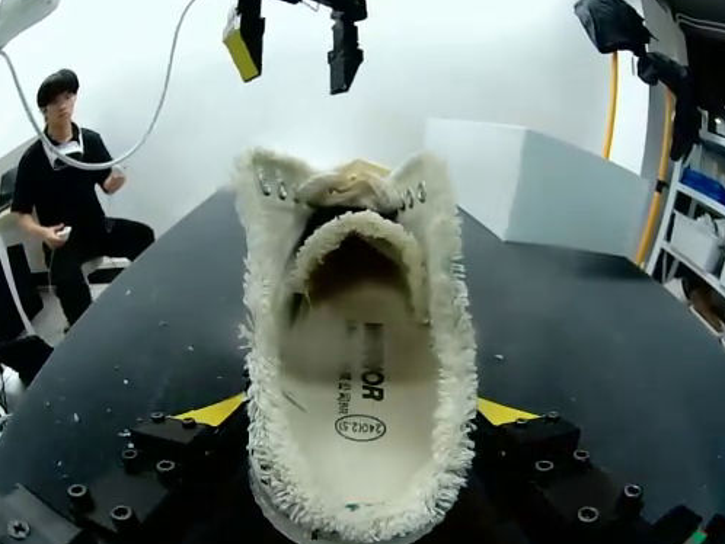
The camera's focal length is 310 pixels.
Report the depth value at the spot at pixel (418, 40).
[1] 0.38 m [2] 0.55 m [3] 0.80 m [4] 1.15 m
4
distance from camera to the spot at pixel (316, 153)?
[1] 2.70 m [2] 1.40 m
2
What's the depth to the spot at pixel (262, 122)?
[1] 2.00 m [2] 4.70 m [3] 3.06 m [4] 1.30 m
4
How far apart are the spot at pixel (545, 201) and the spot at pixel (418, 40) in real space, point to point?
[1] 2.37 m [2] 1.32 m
2
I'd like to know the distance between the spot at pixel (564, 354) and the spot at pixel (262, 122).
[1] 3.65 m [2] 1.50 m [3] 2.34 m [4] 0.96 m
2
